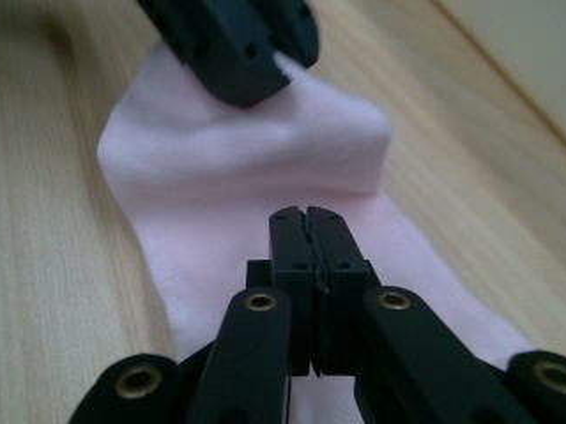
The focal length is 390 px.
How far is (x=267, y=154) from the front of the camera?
0.107m

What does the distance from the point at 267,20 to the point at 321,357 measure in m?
0.080

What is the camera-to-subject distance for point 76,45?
175mm

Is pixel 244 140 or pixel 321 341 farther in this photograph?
pixel 244 140

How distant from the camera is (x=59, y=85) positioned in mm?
160

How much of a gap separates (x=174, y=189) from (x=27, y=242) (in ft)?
0.189

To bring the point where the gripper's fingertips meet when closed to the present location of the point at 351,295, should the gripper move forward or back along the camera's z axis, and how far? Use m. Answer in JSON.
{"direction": "back", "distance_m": 0.046}

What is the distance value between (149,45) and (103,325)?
0.131 metres

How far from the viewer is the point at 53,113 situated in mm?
151

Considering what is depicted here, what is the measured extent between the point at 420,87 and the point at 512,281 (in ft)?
0.302

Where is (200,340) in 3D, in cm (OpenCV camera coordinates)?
(-2.1, 3.2, 9.7)

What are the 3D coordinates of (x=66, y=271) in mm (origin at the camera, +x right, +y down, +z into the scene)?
(-68, 18, 117)

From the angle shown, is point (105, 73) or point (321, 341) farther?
point (105, 73)

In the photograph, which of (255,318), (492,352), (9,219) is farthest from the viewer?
(9,219)

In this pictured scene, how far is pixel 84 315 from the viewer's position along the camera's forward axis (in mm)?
111

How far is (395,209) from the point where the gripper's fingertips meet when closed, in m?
0.043

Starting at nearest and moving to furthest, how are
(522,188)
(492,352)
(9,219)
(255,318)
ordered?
(255,318) → (492,352) → (9,219) → (522,188)

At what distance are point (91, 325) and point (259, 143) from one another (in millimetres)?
71

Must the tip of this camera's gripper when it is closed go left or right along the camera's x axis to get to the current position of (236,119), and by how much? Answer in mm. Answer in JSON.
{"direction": "left", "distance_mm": 18}

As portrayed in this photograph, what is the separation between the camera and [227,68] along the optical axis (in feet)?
0.292

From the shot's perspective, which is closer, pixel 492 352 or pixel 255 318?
pixel 255 318

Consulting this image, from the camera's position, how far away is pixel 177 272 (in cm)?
10.3

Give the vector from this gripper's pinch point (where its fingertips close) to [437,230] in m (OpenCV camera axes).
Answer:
(0.048, 0.000, 0.022)

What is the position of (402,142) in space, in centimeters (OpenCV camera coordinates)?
(4.8, -2.8, 15.5)

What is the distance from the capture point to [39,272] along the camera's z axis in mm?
116

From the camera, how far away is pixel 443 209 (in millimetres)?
139
